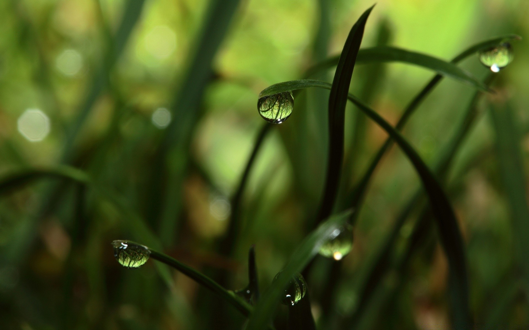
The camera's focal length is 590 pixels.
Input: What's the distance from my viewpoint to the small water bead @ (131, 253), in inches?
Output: Depth: 1.8 inches.
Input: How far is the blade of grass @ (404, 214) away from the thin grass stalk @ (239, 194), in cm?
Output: Roughly 1.8 centimetres.
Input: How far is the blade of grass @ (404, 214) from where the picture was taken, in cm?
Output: I'd say 6.4 centimetres.
